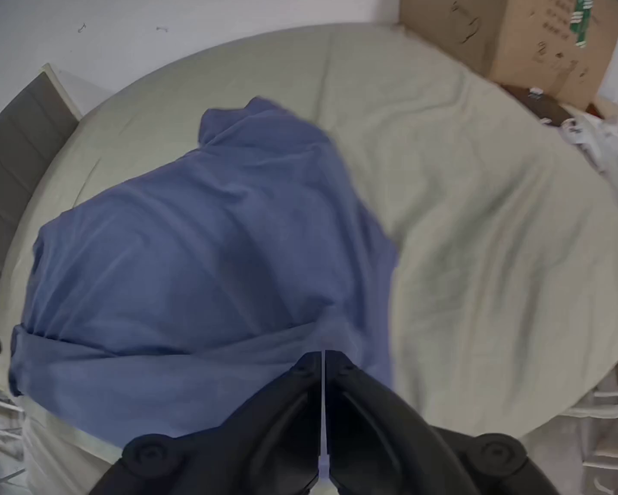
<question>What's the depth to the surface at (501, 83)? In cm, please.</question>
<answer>38.2 cm</answer>
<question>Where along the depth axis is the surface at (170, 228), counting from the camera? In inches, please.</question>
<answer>9.3 in</answer>
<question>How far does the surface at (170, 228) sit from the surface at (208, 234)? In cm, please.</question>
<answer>5.1 cm</answer>
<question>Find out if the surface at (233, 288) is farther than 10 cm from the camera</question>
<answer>yes</answer>
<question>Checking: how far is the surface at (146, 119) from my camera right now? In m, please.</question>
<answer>0.431 m</answer>
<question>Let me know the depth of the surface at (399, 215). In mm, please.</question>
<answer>228 mm</answer>
